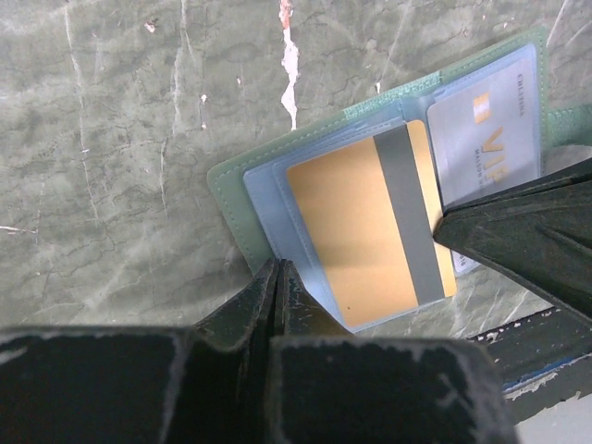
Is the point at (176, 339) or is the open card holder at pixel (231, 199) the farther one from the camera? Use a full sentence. Of the point at (176, 339) and the open card holder at pixel (231, 199), the more remote from the camera is the open card holder at pixel (231, 199).
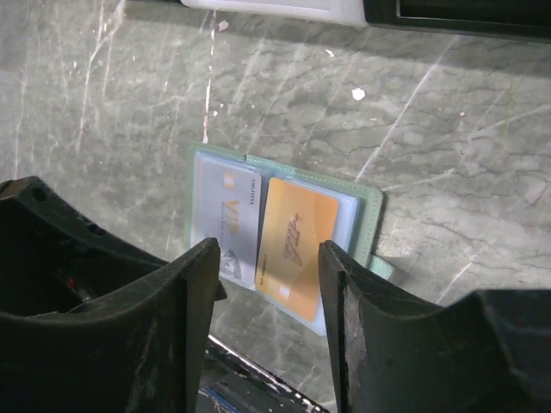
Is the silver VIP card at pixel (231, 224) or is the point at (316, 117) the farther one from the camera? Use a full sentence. Of the silver VIP card at pixel (231, 224) and the point at (316, 117), the more remote from the camera is the silver VIP card at pixel (231, 224).
